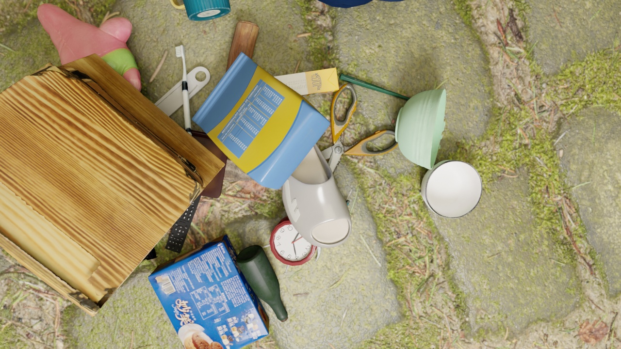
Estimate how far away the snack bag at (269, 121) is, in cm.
76.9
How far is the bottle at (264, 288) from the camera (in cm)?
87.1
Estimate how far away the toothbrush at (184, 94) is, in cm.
81.5
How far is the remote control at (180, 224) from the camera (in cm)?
86.6
